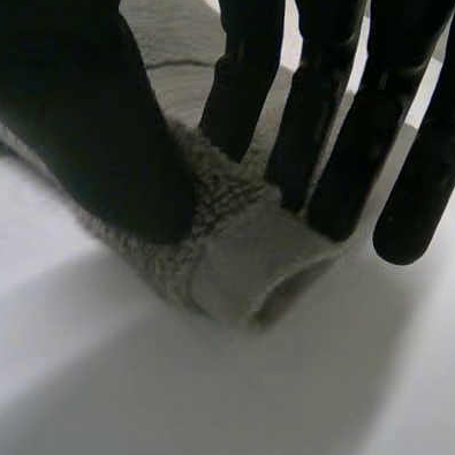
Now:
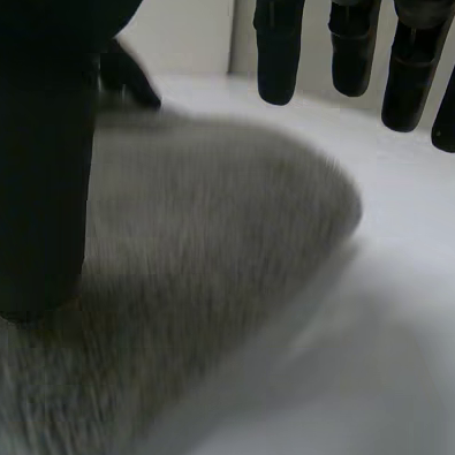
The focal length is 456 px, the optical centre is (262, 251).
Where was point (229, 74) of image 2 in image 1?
out of view
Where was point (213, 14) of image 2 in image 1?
out of view
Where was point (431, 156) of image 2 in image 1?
out of view
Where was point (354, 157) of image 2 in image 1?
out of view
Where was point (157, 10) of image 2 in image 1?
out of view
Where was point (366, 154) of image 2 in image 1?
out of view
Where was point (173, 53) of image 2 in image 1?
out of view
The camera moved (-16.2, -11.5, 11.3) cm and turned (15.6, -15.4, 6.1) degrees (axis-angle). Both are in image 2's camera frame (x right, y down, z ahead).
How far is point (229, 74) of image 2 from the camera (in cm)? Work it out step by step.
In image 1: out of view, so can't triangulate
Estimated depth ≈ 89.2 cm
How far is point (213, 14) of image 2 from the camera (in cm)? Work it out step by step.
In image 1: out of view, so can't triangulate
Estimated depth ≈ 81.5 cm
